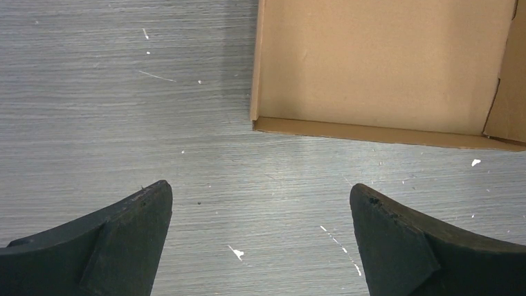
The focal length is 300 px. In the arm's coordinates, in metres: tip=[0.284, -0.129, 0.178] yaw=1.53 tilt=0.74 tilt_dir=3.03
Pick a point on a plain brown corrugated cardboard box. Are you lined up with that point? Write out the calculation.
Plain brown corrugated cardboard box: at (419, 64)
Where the gripper would land if lowered straight down: (251, 148)
Error right in the picture ≈ 0.171 m
Error up in the picture ≈ 0.086 m
Picture right, in the arm's axes = (cos(yaw), sin(yaw)) = (cos(1.53), sin(1.53)) = (0.041, 0.999)
Picture up, in the arm's axes = (-sin(yaw), cos(yaw)) = (-0.999, 0.041)
Move = error right × picture right + error up × picture up = 0.171 × (0.041, 0.999) + 0.086 × (-0.999, 0.041) = (-0.079, 0.174) m
Goal = tip + move = (0.284, -0.129) + (-0.079, 0.174) = (0.205, 0.045) m
Length of the move = √((-0.079)² + 0.174²) = 0.191 m
Lined up (within 0.02 m)? 0.191 ≥ 0.02, so no
